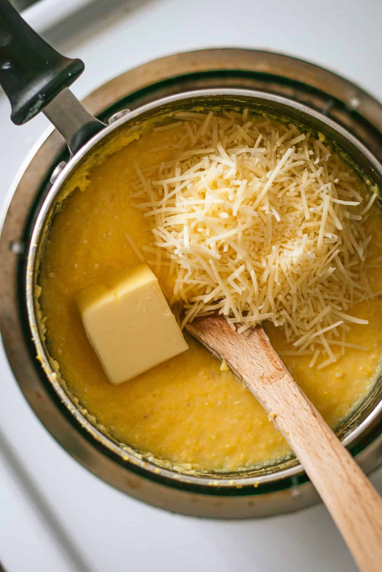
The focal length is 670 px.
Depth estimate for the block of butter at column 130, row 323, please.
Close to 28.0 centimetres.
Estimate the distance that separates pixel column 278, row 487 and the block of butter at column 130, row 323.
About 9.5 centimetres.
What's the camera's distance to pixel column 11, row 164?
It's 30.5 centimetres away.
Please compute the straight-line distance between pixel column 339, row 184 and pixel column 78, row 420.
It comes to 15.3 centimetres.
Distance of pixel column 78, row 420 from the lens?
I'd say 28.3 centimetres.
